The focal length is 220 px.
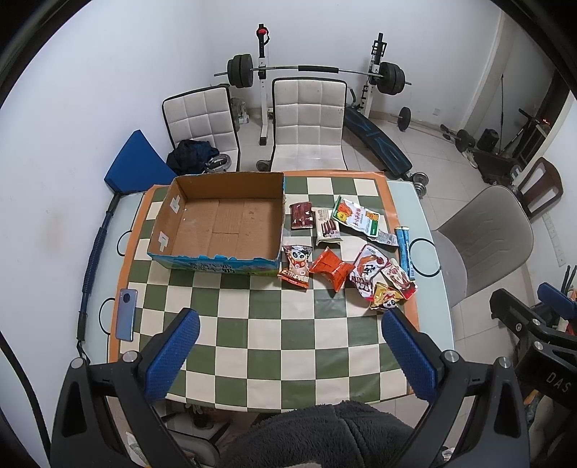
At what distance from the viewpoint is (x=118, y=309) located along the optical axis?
0.454 metres

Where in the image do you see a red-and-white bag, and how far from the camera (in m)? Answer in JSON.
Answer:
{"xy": [368, 271], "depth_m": 0.499}

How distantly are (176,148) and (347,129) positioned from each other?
1.575 m

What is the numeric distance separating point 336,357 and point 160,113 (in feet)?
4.747

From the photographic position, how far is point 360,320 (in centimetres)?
45.3

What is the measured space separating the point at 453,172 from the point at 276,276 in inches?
87.21

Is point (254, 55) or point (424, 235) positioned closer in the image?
point (424, 235)

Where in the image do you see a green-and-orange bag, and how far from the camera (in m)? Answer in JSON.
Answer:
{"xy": [357, 215], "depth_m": 0.573}

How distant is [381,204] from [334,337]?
1.283 feet

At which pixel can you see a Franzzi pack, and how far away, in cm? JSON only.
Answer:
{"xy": [327, 227], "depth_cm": 55.2}

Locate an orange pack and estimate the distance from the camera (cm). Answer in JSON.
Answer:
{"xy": [330, 268], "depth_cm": 49.5}

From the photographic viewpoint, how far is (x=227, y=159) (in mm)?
1134

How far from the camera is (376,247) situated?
0.539 m

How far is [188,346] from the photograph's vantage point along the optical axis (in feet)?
0.321

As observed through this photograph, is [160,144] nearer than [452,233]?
No

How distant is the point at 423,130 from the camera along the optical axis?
2.030 meters

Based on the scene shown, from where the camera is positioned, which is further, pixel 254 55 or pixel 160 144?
pixel 254 55

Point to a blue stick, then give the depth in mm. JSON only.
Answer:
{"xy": [404, 252], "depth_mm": 522}

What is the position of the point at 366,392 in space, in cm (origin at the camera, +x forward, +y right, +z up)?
(37.5, 16.2, -31.6)

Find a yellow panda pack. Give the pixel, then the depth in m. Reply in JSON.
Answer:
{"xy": [387, 298], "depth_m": 0.462}

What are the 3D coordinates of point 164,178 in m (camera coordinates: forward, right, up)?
(1.023, -0.682, 0.363)

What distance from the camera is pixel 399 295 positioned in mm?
461

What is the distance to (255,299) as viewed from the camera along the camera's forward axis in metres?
0.479
